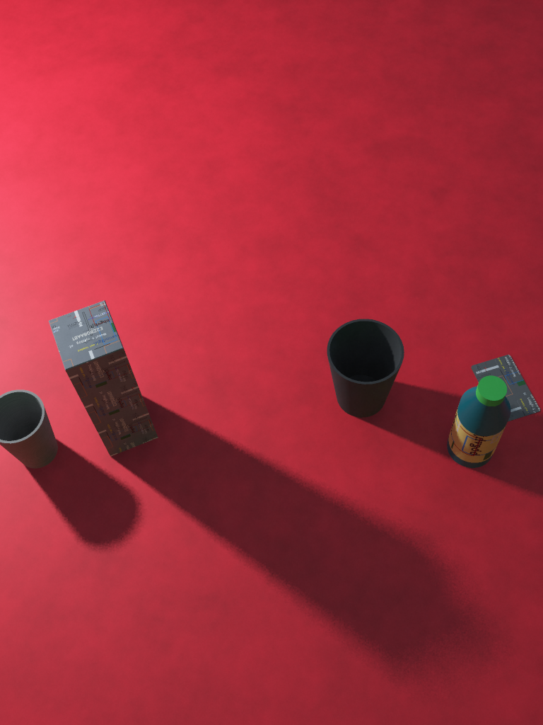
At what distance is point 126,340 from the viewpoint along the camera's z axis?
1075 mm

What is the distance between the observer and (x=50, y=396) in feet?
3.401

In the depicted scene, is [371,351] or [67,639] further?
[371,351]

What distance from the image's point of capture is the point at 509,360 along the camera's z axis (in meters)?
1.030

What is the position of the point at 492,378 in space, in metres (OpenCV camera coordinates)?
(0.232, 0.017, 0.856)

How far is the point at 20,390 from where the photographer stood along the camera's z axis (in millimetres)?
936

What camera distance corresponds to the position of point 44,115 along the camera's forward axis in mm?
1305

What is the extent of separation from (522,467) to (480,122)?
1.879 ft

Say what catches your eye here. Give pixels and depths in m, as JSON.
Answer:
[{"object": "bottle", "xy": [479, 423], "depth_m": 0.871}, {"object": "cup", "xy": [364, 362], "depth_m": 1.005}]

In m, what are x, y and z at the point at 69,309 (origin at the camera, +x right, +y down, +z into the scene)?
(-0.274, -0.073, 1.106)

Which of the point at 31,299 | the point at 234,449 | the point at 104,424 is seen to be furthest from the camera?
the point at 31,299

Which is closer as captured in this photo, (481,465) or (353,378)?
(481,465)

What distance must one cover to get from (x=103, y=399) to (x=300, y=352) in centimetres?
28.2

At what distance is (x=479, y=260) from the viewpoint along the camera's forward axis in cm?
111.4

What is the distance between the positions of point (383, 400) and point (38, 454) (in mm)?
412

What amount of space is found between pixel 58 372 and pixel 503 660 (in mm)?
631

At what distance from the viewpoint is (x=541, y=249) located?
111.9 cm

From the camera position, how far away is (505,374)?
1020 millimetres
